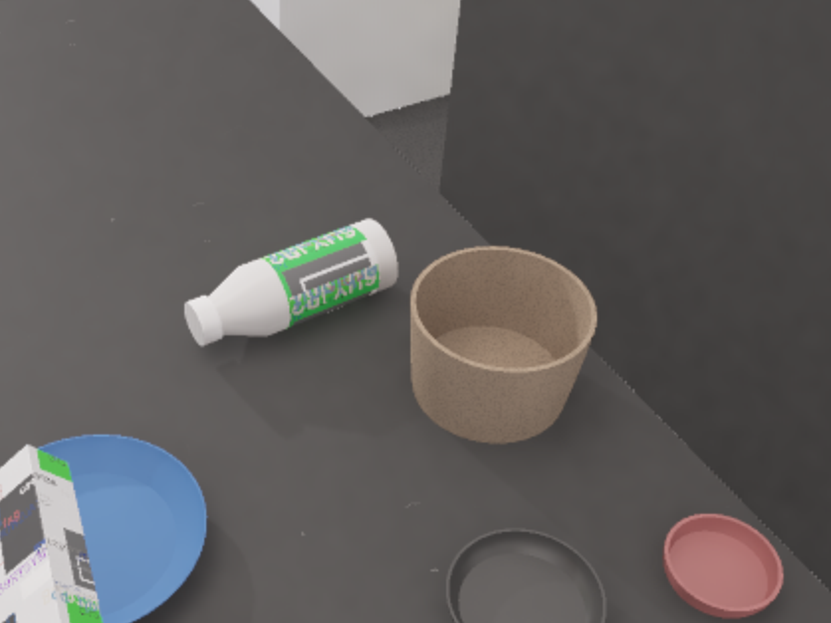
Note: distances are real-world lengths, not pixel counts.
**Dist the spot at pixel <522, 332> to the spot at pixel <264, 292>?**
6.9 in

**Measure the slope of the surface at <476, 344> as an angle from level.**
0°

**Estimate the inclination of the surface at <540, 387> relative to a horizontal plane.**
86°

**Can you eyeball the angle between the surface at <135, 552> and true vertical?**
90°

